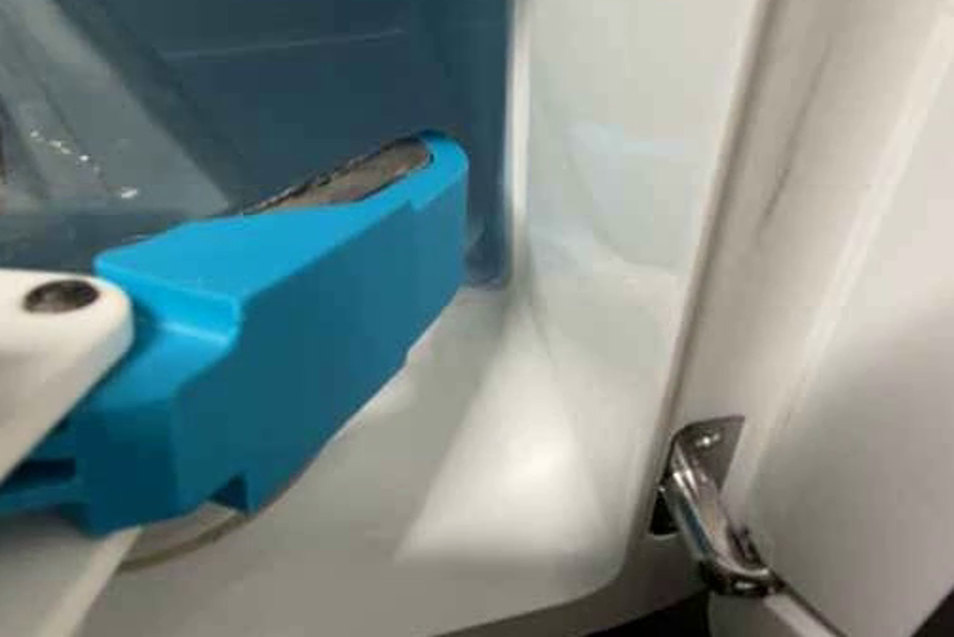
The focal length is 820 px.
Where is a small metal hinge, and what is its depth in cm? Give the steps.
Pixel: (732, 569)
Edges: (693, 425), (735, 595)
Size in the image = sqrt((735 - 693)**2 + (595 - 425)**2) = 175 px
True size ~ 2.6 cm
Distance = focal length * true size / size in the image = 820 * 2.6 / 175 = 12.2 cm
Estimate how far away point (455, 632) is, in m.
0.149
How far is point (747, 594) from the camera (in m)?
0.123
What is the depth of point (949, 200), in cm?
8.0
